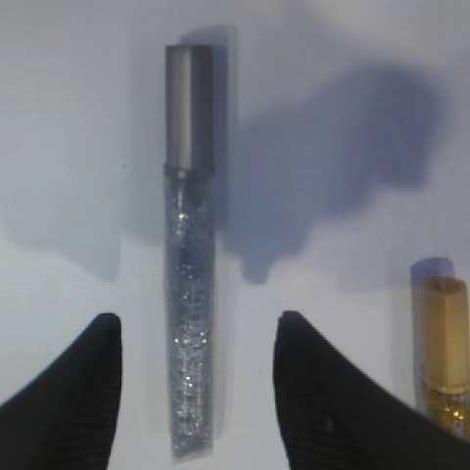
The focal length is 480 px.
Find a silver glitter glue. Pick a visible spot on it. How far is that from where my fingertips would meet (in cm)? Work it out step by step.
Where the fingertips would meet: pixel (197, 346), depth ≈ 12.0 cm
Silver glitter glue: pixel (191, 293), depth ≈ 14.3 cm
Forward = object depth − fingertip depth = 14.3 − 12.0 = 2.3 cm
Right of the fingertips ≈ -0.2 cm
Down from the fingertips ≈ -1.0 cm
Distance = √(forward² + right² + down²) = √(2.3² + (-0.2)² + (-1.0)²) = 2.5 cm
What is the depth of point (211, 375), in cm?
15.7
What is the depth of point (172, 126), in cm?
12.5
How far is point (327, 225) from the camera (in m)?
0.140
